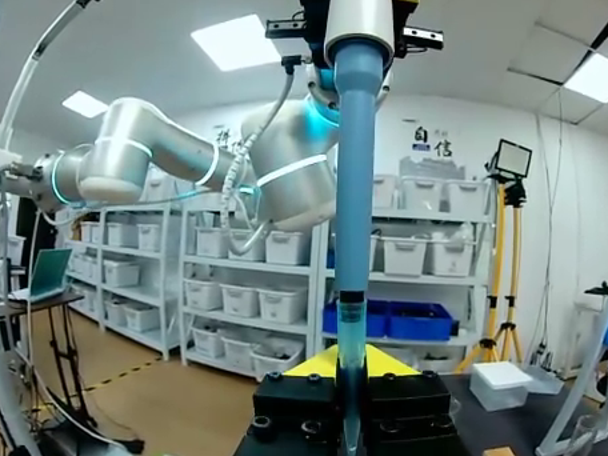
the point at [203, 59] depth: 211.5 cm.
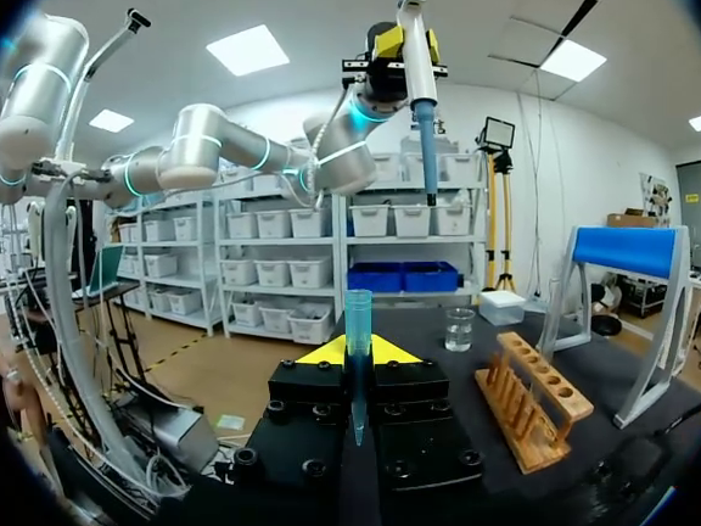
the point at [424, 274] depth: 184.5 cm.
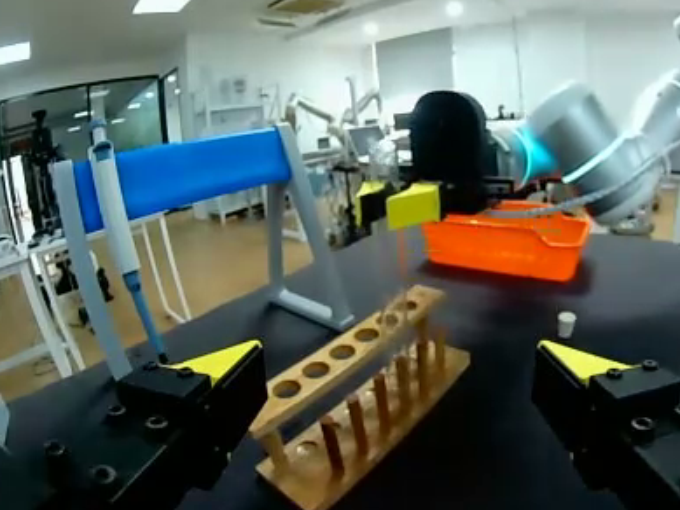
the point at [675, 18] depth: 247.8 cm.
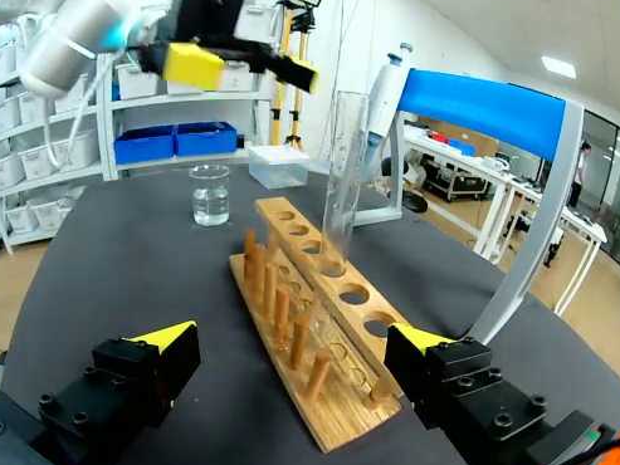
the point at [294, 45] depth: 196.3 cm.
